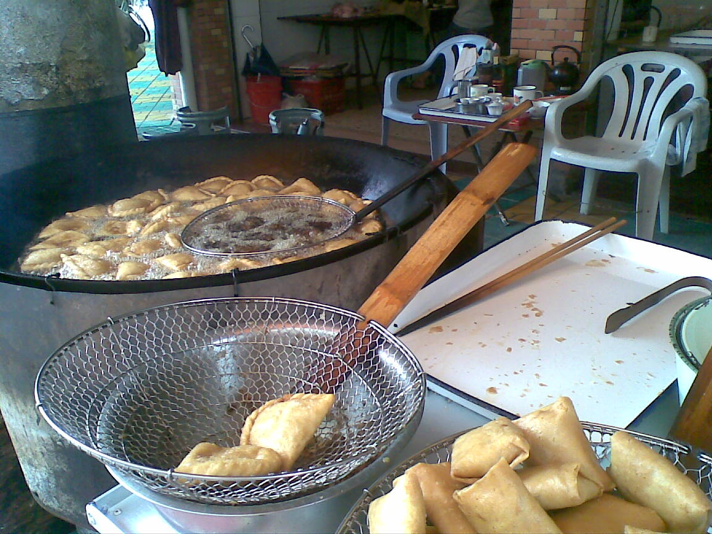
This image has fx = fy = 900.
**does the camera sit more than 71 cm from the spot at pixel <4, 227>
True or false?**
true

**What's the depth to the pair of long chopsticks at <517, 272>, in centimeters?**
104.0 cm

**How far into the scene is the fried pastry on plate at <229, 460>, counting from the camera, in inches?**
32.0 in

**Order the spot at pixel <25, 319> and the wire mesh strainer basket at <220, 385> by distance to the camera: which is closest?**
the wire mesh strainer basket at <220, 385>

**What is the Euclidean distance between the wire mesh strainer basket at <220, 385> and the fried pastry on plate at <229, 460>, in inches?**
4.9 in

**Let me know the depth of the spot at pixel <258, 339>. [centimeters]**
91.9 cm

